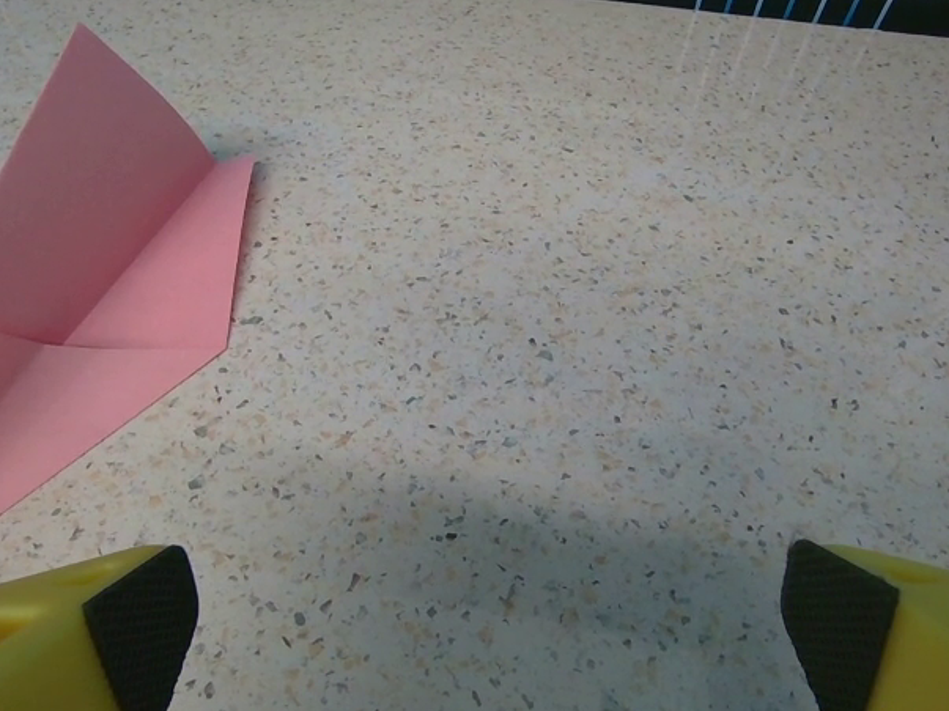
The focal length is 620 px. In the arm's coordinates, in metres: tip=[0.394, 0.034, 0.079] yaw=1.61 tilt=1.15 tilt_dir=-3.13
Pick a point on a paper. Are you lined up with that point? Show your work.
Paper: at (109, 221)
Where the gripper would land if it went straight down: (476, 678)
Gap right in the picture ≈ -0.131 m
Gap up in the picture ≈ 0.140 m
Picture right, in the arm's axes = (cos(yaw), sin(yaw)) = (cos(1.61), sin(1.61)) = (-0.039, 0.999)
Picture up, in the arm's axes = (-sin(yaw), cos(yaw)) = (-0.999, -0.039)
Move = gap right * picture right + gap up * picture up = -0.131 * (-0.039, 0.999) + 0.140 * (-0.999, -0.039) = (-0.135, -0.136) m
New position = tip + move = (0.394, 0.034) + (-0.135, -0.136) = (0.259, -0.102) m
Length of the move = sqrt((-0.135)^2 + (-0.136)^2) = 0.192 m
Lined up (within 0.02 m)? 0.192 >= 0.02, so no
